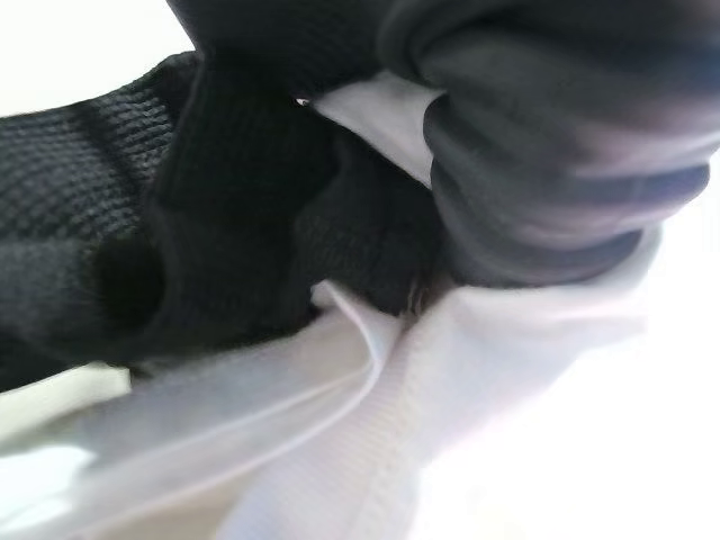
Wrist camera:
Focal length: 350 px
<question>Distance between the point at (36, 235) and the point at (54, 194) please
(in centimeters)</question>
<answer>0.8 cm</answer>
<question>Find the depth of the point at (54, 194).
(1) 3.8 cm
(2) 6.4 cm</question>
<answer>(2)</answer>
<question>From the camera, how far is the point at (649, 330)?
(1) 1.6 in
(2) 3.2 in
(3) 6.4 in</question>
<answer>(2)</answer>
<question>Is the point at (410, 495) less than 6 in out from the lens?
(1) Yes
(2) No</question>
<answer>(1)</answer>
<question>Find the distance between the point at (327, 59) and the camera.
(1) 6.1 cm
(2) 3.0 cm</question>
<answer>(1)</answer>
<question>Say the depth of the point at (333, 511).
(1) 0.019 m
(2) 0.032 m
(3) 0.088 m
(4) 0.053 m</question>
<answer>(3)</answer>
